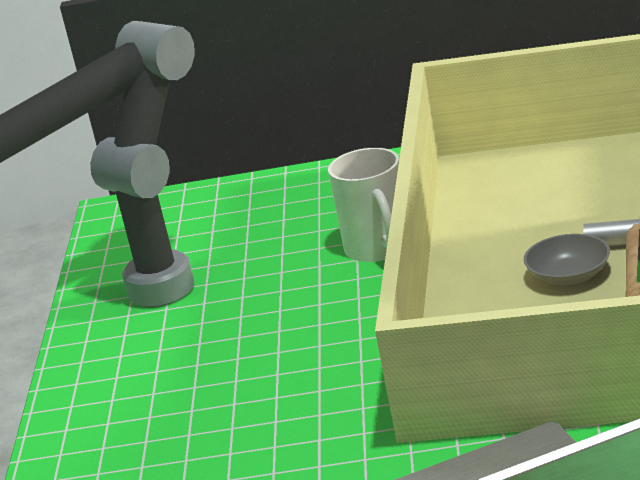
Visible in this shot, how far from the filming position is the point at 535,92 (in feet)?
6.762

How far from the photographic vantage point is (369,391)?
5.546 feet

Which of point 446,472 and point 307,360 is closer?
point 446,472

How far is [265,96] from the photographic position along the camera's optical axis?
2.374 meters

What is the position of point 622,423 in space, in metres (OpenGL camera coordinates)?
(0.269, -0.163, -1.569)

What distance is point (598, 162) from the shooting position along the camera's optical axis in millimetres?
2022

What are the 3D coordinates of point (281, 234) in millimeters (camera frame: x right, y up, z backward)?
(-44, 6, -2014)

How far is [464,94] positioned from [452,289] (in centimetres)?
33.2

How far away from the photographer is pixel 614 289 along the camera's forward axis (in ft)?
5.801

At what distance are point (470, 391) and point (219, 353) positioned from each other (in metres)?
0.333

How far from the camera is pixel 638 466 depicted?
1257 millimetres

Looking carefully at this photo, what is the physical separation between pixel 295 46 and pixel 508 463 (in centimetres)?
95.0

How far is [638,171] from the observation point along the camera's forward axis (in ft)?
6.510

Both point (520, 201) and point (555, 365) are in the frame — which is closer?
point (555, 365)

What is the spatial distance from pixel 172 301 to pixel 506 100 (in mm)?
470

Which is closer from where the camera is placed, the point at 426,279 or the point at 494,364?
the point at 494,364

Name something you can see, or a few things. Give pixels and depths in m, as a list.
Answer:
- mug (364, 200): 1.883 m

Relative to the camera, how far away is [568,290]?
1783 mm
